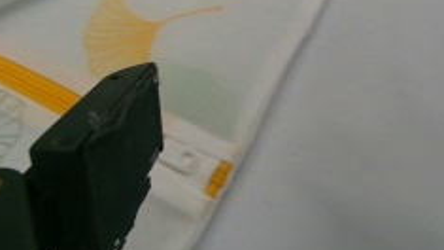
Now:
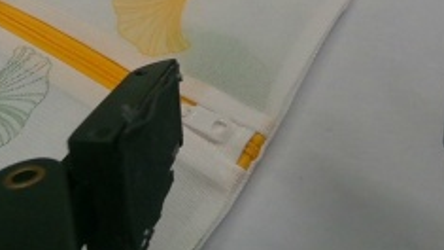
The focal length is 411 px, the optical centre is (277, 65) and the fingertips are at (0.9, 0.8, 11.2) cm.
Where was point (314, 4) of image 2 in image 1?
[278, 32]
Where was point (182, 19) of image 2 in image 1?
[151, 55]
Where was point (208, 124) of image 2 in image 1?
[176, 156]
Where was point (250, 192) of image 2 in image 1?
[219, 220]
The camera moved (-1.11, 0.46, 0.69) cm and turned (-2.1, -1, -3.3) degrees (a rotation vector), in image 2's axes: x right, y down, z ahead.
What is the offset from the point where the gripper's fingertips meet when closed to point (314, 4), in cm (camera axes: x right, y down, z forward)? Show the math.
In image 1: (278, 32)
Lens distortion: small
Corrected for the turn = (278, 32) rotated by (2.1, 1, 3.3) degrees = (288, 17)
Disparity in x = 288 − 314 = -26 px
Pixels from centre = 288 − 277 = 11 px
Depth = (focal length × move right − pixels from centre × move ahead) / disparity = (411 × (-1.11) − 11 × 0.69) / (-26) = (-456.21 − 7.59) / (-26) = -463.8 / (-26) = 17.8 cm
Right of the camera = (x − centre x) × depth / focal length = (314 − 277) × 17.8 / 411 = 1.6 cm
Down from the camera = (y − centre y) × depth / focal length = (4 − 65) × 17.8 / 411 = -2.6 cm
From the fingertips = (right, down, depth) − fingertips = (1.6, -2.6, 17.8) − (0.9, 0.8, 11.2) = (0.7, -3.4, 6.6) cm
Would closing now pinch that exact spot? no
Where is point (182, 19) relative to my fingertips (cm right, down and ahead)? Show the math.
In image 1: (151, 55)
Lens distortion: small
Corrected for the turn = (151, 55) rotated by (2.1, 1, 3.3) degrees = (160, 33)
Disparity in x = 160 − 182 = -22 px
Pixels from centre = 160 − 277 = -117 px
Depth = (focal length × move right − pixels from centre × move ahead) / disparity = (411 × (-1.11) − (-117) × 0.69) / (-22) = (-456.21 − (-80.73)) / (-22) = -375.48 / (-22) = 17.1 cm
Right of the camera = (x − centre x) × depth / focal length = (182 − 277) × 17.1 / 411 = -4.0 cm
Down from the camera = (y − centre y) × depth / focal length = (19 − 65) × 17.1 / 411 = -1.9 cm
From the fingertips = (right, down, depth) − fingertips = (-4.0, -1.9, 17.1) − (0.9, 0.8, 11.2) = (-4.9, -2.7, 5.9) cm
Would closing now pinch that exact spot? no
